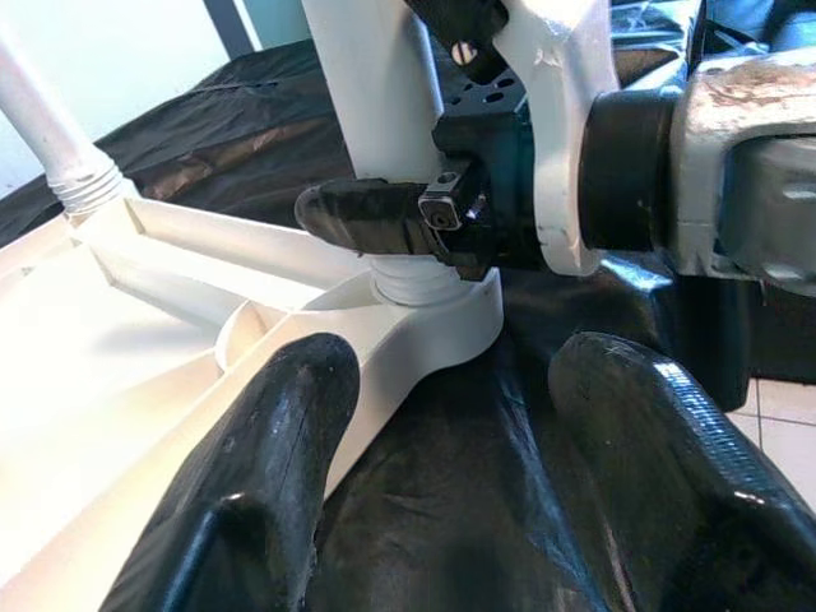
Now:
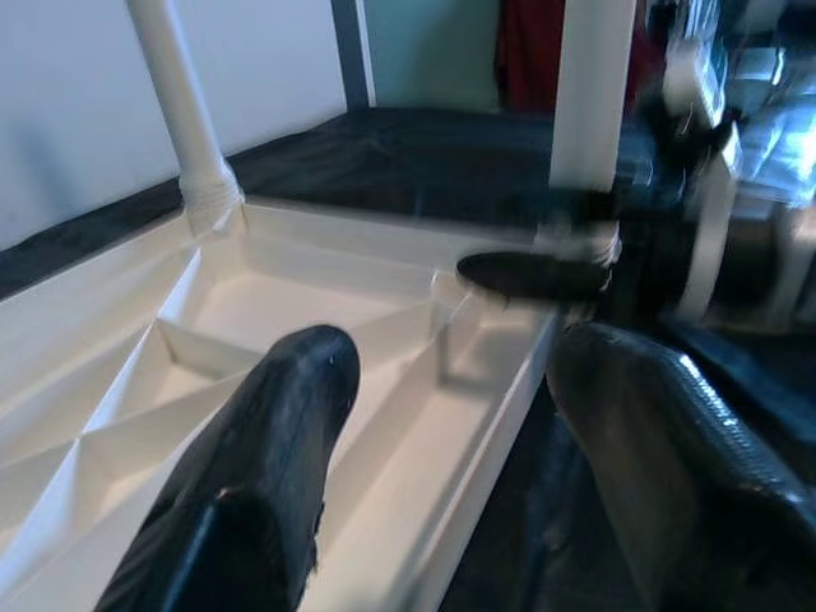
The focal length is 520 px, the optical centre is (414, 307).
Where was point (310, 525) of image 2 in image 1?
on the gripper
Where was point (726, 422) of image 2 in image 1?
on the gripper
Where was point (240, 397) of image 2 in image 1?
on the gripper
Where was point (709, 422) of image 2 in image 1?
on the gripper
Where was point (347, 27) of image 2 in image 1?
out of view
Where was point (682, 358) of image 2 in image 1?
on the gripper
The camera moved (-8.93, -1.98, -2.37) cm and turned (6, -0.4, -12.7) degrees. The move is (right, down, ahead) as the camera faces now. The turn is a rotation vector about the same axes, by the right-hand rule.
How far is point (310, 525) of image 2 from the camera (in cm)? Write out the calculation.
Same point in image 1: it moves with the camera, so can't triangulate
Depth ~ 7.5 cm
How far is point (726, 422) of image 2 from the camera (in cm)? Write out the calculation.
Same point in image 1: it moves with the camera, so can't triangulate
Depth ~ 6.3 cm
